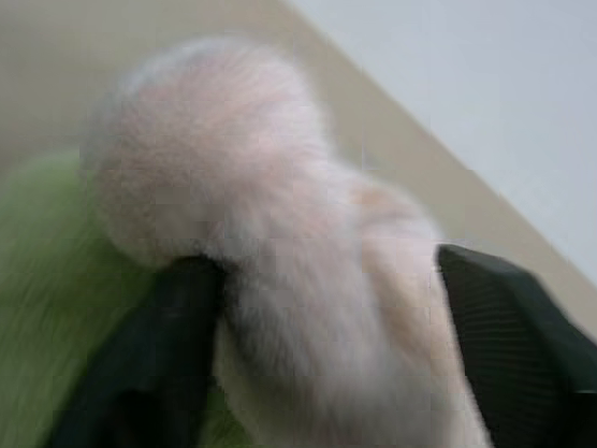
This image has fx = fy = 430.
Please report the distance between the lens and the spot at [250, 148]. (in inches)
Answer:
3.3 inches
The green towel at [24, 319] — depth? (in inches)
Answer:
3.6 inches
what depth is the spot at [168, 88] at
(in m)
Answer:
0.085 meters
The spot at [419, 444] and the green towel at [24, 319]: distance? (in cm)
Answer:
8.9 centimeters
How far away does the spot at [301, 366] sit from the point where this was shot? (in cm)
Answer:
8.0 centimeters
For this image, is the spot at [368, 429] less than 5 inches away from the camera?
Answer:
yes
